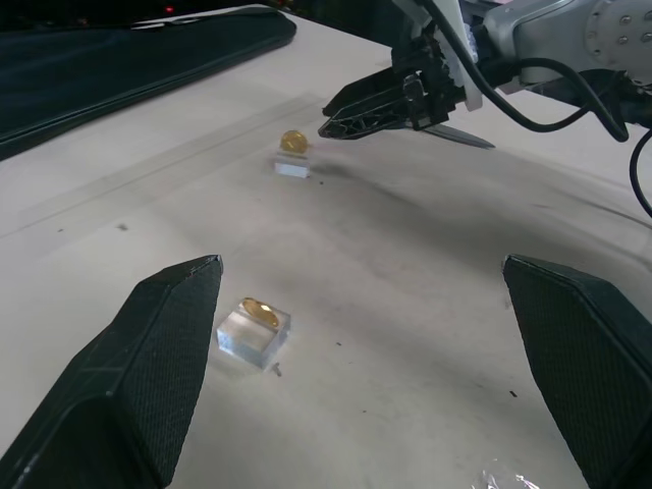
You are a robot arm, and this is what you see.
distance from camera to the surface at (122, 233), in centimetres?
~27.8 cm
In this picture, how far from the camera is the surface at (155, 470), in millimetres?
~63 mm
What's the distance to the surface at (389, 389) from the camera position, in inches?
~8.3 in
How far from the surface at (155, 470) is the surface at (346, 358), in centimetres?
~16.6 cm
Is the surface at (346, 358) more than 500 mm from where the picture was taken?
Nope
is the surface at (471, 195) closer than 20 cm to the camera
Nope
